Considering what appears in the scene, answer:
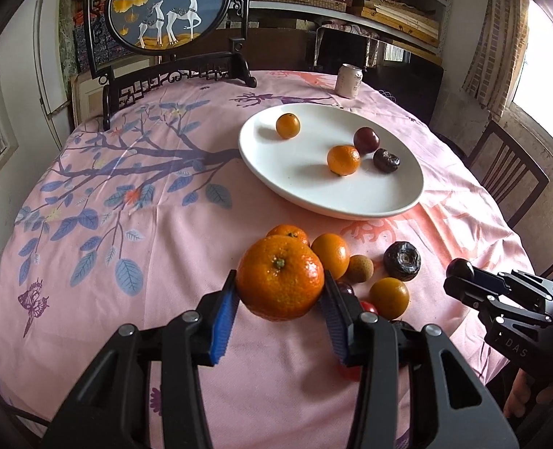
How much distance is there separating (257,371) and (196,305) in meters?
0.070

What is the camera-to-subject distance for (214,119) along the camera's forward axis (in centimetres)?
34.0

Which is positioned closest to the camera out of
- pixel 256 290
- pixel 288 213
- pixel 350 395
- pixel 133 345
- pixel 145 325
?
pixel 133 345

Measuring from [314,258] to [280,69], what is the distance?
1.254 meters

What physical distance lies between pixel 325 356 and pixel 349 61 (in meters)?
1.343

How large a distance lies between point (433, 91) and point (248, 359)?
176.6 centimetres

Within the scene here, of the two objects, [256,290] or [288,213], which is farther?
[288,213]

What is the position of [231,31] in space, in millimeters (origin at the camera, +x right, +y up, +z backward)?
(-240, 1009, -821)

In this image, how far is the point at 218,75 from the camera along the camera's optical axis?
0.484m

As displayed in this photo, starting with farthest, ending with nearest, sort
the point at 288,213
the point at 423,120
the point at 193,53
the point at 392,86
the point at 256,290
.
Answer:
1. the point at 423,120
2. the point at 392,86
3. the point at 193,53
4. the point at 288,213
5. the point at 256,290

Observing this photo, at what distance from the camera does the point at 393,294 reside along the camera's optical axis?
150mm

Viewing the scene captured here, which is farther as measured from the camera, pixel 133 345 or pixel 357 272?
pixel 357 272

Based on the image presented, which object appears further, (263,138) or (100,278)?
(263,138)

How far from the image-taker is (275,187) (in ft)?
0.675

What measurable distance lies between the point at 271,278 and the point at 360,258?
0.111m

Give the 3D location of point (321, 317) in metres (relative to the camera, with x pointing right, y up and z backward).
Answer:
(0.035, -0.074, -0.165)

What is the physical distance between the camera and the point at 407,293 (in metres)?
0.152

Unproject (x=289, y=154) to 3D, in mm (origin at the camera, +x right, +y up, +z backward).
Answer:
(18, 93, -286)

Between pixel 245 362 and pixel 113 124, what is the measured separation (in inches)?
20.05

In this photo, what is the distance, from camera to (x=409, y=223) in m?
0.238

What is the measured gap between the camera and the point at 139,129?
0.331 meters

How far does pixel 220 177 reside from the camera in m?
0.255

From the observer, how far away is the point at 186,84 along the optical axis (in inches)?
19.21
